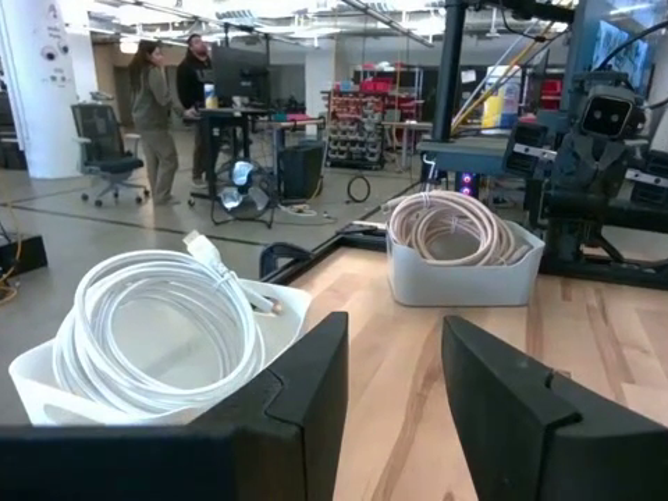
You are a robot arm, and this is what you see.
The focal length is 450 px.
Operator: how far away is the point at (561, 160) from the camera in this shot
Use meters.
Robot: Approximately 0.503 m.
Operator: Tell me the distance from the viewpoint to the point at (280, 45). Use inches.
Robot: 216.6 in from the camera.
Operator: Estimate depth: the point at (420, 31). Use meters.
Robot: Depth: 5.227 m.
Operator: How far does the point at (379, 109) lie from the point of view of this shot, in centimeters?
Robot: Around 529.1 cm.
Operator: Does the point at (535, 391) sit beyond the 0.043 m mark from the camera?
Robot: Yes.
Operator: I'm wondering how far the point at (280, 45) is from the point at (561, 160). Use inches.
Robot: It comes to 220.9 in.
